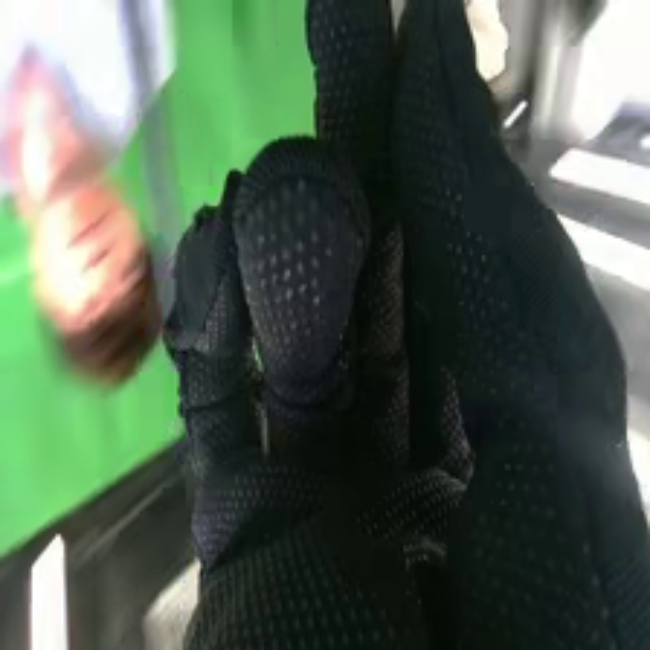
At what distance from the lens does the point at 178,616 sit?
2.054 m

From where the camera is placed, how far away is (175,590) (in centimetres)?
214.3

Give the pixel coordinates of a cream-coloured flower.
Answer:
(488,36)

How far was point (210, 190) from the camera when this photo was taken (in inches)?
43.16

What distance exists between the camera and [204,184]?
108.1 centimetres

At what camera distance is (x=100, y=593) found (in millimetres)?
2193

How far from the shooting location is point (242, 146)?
1.115 m

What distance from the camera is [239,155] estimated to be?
111.8cm

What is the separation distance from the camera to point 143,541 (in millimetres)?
2354
